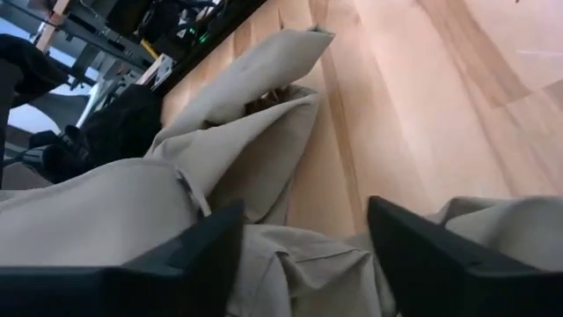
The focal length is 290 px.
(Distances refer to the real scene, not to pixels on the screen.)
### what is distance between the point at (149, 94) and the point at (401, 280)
Approximately 50.7 cm.

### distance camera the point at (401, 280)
Depth: 8.0 cm.

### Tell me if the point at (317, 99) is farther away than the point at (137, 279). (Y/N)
Y.

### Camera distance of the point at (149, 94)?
It's 48.6 cm away.

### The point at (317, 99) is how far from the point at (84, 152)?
I'd say 35.9 cm.

